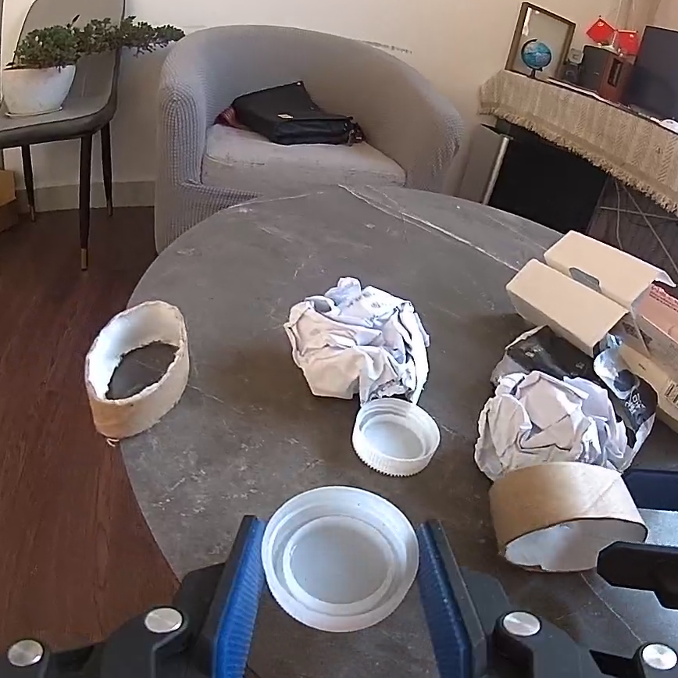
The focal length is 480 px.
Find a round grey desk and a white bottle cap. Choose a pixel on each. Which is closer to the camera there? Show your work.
Round grey desk: pixel (313, 236), depth ~ 29.9 cm
White bottle cap: pixel (395, 437), depth ~ 17.7 cm
Comparison: 17.7 < 29.9
Answer: white bottle cap
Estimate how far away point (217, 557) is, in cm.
13.3
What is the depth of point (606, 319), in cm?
20.5
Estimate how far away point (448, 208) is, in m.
0.40
